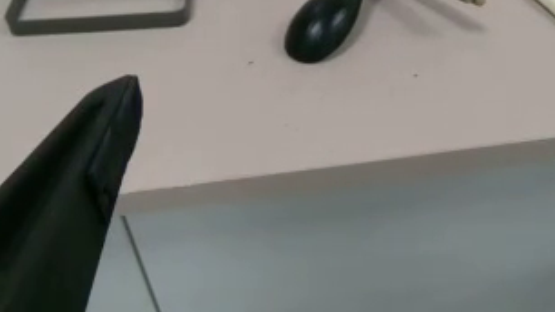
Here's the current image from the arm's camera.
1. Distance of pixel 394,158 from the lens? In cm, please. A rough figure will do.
30 cm
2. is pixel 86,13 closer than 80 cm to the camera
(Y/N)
Y
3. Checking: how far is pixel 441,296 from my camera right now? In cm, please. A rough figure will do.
45 cm
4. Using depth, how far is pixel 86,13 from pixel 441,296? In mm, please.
330 mm
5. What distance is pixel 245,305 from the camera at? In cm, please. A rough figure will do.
42 cm
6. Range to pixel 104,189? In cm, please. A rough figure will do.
11 cm
